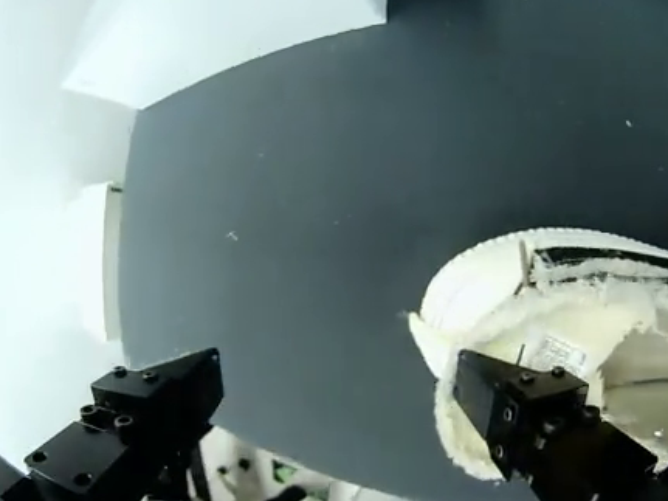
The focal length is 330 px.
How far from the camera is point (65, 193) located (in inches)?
34.17

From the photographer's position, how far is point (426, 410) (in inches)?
8.05

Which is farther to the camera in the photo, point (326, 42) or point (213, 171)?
point (213, 171)

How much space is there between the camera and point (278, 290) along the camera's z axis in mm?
262

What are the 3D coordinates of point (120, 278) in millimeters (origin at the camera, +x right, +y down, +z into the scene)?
(-316, 43, 410)

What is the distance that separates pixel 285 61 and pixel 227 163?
11.1 cm

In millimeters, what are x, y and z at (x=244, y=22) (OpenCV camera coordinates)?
(-75, -188, 216)

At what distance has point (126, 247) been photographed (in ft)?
1.30

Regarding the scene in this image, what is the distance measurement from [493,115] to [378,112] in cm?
8.2

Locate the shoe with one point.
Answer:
(639, 328)

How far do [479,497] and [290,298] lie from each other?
22.4 centimetres

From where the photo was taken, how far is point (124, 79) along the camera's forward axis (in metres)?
0.29

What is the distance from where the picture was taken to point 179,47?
243 mm

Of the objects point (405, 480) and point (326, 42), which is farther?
point (326, 42)

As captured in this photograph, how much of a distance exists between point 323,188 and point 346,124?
0.169 feet

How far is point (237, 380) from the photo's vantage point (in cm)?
29.0

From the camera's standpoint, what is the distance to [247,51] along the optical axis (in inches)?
10.47

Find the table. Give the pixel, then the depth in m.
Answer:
(299, 171), 0.252 m

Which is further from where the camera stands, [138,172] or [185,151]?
[138,172]
